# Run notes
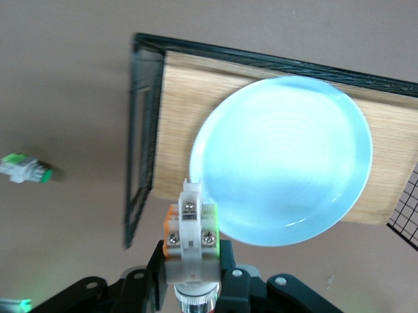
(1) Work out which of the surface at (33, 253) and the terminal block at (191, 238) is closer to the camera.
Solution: the terminal block at (191, 238)
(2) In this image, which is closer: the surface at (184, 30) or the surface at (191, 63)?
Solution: the surface at (191, 63)
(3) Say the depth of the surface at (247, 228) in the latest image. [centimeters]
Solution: 29.2 centimeters
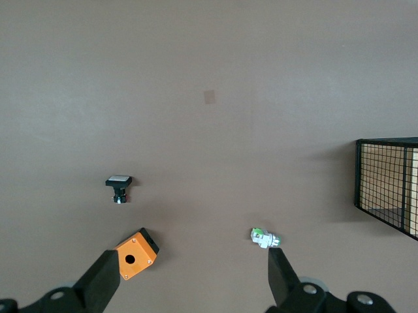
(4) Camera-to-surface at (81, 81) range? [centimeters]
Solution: 56.8 centimeters
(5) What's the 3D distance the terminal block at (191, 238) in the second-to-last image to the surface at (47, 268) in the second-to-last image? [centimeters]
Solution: 53.0 centimeters
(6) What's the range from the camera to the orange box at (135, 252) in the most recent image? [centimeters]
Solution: 54.5 centimeters
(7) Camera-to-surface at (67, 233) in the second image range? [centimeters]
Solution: 61.3 centimeters
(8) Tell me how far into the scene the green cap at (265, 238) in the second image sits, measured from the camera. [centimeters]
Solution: 56.2 centimeters
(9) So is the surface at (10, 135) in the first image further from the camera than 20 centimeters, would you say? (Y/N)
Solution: Y
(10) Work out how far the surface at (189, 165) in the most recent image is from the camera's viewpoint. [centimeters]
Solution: 58.5 centimeters
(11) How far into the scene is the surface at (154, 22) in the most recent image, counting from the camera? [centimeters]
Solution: 54.8 centimeters
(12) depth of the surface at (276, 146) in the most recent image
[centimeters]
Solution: 57.4 centimeters
